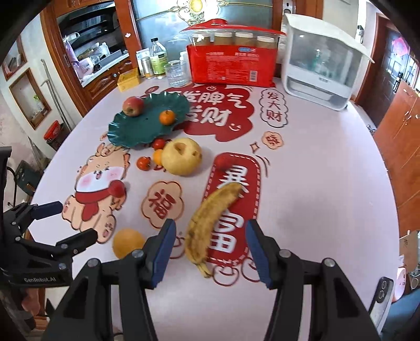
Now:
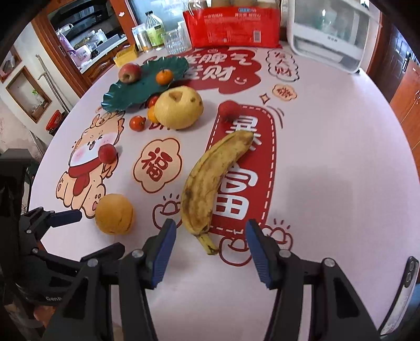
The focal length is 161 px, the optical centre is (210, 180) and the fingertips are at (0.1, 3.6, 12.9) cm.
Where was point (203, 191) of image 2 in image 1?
[202, 233]
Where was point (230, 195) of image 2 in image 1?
[222, 233]
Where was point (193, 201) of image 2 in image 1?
[195, 239]
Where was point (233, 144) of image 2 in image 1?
[226, 197]
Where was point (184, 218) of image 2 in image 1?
[187, 252]
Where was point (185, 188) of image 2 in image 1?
[188, 229]
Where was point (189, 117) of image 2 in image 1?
[190, 168]
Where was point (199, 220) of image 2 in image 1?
[199, 253]
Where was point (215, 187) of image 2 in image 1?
[211, 229]
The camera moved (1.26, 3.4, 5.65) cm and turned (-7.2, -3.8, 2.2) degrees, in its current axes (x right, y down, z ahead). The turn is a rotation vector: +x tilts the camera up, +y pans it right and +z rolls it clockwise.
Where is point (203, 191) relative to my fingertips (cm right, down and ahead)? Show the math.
In image 1: (202, 233)
Lens distortion: too large to triangulate
Depth ≈ 16.3 cm
Right of the camera = (x − centre x) × depth ÷ focal length = (203 − 210) × 16.3 ÷ 161 = -0.7 cm
Down from the camera = (y − centre y) × depth ÷ focal length = (191 − 180) × 16.3 ÷ 161 = 1.1 cm
From the fingertips = (right, down, depth) − fingertips = (-0.7, 1.1, 16.3) − (0.1, 3.6, 12.9) = (-0.8, -2.5, 3.4) cm
Would the fingertips close on that exact spot? no
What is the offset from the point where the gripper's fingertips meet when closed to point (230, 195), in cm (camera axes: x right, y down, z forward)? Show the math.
In image 1: (222, 233)
Lens distortion: too large to triangulate
Depth ≈ 19.0 cm
Right of the camera = (x − centre x) × depth ÷ focal length = (230 − 210) × 19.0 ÷ 161 = 2.4 cm
Down from the camera = (y − centre y) × depth ÷ focal length = (195 − 180) × 19.0 ÷ 161 = 1.8 cm
From the fingertips = (right, down, depth) − fingertips = (2.4, 1.8, 19.0) − (0.1, 3.6, 12.9) = (2.3, -1.8, 6.1) cm
Would the fingertips close on that exact spot? no
